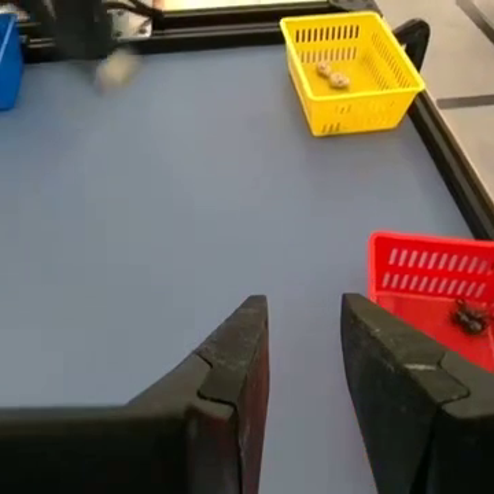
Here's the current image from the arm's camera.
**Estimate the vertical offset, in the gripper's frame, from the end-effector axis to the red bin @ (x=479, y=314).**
It's 10.5 centimetres down.

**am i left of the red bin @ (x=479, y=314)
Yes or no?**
yes

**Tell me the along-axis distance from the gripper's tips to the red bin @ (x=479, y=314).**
19.0 centimetres from the fingertips.

